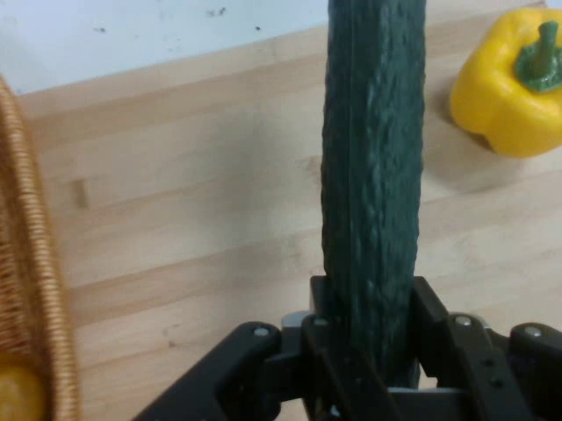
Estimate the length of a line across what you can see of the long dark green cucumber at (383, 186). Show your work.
Real size ≈ 2.9 cm
Endpoints: (322, 184), (420, 188)
Apparent size = √((420 − 322)² + (188 − 184)²) = 98 px
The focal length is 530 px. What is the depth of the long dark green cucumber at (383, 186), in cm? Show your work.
Distance from the camera = focal length × real size / apparent size = 530 × 2.9 / 98 = 15.7 cm
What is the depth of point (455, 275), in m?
0.327
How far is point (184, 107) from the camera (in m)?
0.353
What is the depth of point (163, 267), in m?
0.328
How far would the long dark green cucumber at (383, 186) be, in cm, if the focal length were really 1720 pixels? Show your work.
Distance from the camera = focal length × real size / apparent size = 1720 × 2.9 / 98 = 50.9 cm
